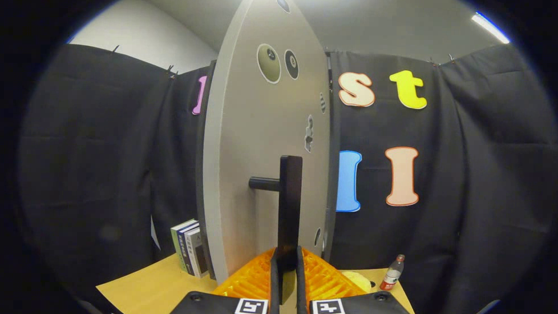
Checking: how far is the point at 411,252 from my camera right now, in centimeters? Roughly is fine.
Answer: 61cm.
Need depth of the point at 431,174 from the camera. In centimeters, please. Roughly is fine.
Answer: 63cm.
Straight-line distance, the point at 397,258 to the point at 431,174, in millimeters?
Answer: 458mm.
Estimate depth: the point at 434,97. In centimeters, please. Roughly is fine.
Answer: 65cm.
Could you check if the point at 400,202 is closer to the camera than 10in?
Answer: No.
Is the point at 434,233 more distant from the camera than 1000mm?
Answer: No.
